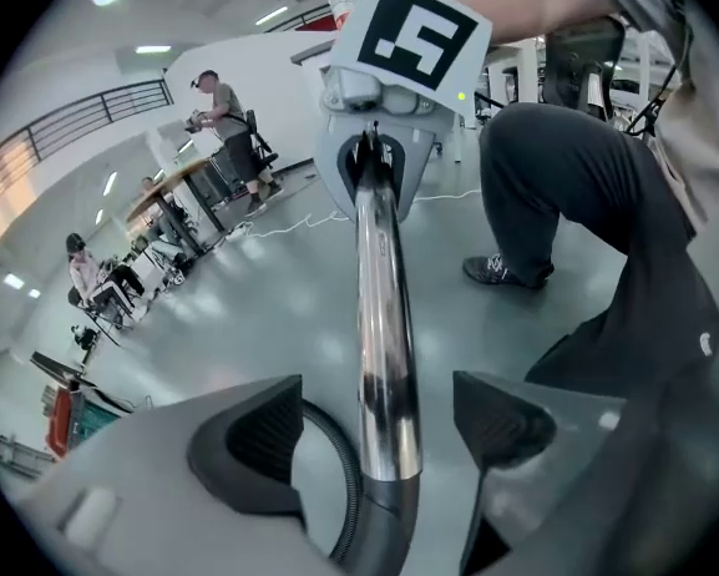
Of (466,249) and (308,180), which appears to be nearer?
(466,249)

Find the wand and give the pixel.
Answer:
(376, 336)

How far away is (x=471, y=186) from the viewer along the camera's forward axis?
37.27 inches

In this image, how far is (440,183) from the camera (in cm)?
106.9

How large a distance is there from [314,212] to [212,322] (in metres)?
0.927

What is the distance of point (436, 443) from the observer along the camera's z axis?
0.988 ft

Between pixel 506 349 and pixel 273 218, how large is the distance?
5.628 ft

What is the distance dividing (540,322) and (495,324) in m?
0.133

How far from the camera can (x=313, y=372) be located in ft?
1.629

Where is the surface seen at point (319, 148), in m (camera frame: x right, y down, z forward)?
(-0.034, -0.112, 0.132)

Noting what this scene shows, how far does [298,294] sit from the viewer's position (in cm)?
73.0

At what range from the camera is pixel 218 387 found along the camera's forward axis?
21.52 inches

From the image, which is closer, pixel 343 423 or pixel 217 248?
pixel 343 423

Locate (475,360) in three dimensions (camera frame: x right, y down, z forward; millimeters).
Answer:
(271, 176, 384)

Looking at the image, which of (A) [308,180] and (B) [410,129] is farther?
(A) [308,180]

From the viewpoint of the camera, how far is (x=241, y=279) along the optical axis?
97.1 centimetres

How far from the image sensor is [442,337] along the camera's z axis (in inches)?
17.72

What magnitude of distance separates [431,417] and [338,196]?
43.5 cm
